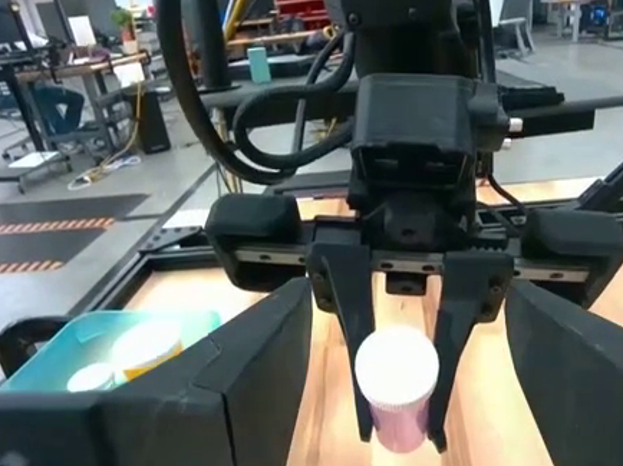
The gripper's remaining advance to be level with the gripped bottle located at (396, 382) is 19 millimeters.
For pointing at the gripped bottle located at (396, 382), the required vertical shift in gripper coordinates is down.
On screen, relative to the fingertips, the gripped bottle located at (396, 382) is lower.
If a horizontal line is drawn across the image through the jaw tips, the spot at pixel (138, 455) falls below it.
